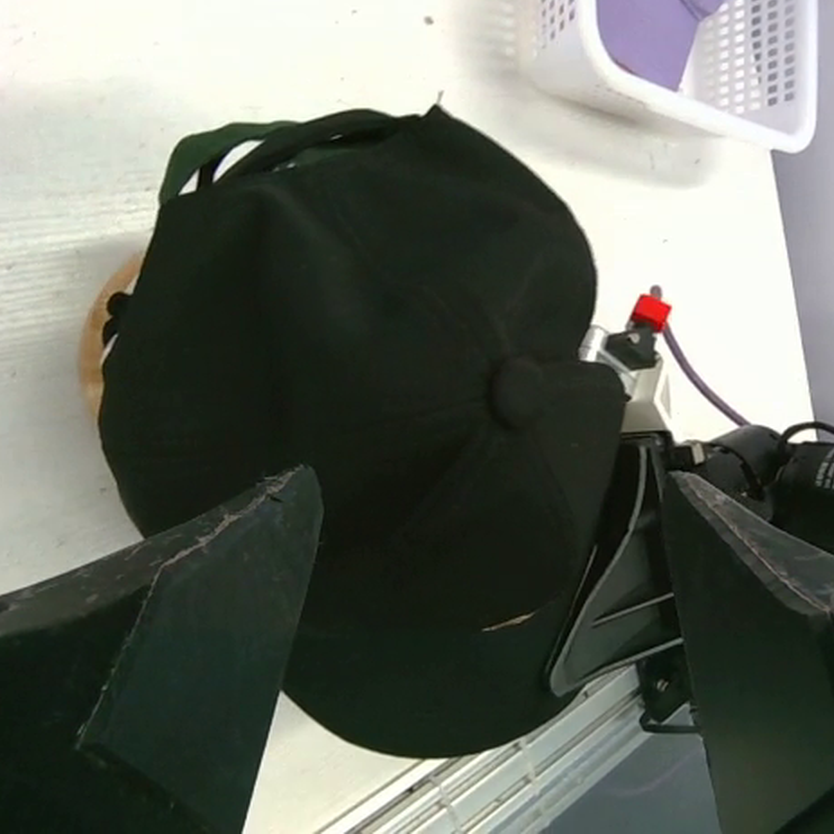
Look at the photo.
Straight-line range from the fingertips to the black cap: 0.07m.
